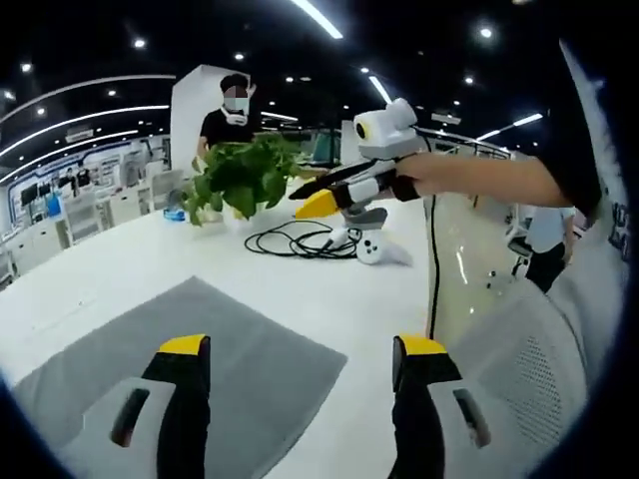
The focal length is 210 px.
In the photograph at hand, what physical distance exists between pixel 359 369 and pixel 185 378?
224mm

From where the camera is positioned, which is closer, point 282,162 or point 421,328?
point 421,328

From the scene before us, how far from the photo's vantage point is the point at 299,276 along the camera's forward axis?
1.378 feet

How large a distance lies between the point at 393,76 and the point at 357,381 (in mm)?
4689

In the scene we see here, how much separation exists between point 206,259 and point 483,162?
1.869 ft

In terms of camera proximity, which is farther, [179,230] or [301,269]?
[179,230]

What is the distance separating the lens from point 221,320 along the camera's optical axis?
29.3cm

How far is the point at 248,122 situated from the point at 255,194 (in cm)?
121.4

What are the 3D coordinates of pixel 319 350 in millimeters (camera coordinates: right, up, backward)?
(12, -143, -254)

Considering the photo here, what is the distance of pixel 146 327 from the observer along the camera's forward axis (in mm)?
245

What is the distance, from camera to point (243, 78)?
1.196 meters

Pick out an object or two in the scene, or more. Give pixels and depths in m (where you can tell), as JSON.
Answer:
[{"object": "leafy plant", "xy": [240, 175], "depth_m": 0.522}, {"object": "black cable", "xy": [300, 239]}, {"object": "white controller", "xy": [374, 247], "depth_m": 0.471}, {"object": "person", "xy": [232, 115], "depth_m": 1.291}, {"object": "grey towel", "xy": [240, 369], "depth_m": 0.217}, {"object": "white bench", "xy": [329, 289], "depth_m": 0.383}]

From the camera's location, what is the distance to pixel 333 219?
2.500 feet

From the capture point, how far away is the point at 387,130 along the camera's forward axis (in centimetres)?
21.2

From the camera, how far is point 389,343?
0.857 feet

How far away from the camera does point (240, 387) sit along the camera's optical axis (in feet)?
0.631

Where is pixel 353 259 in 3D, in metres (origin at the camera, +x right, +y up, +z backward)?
(0.101, -0.041, -0.490)

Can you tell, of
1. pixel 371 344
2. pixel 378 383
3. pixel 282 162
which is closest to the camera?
pixel 378 383
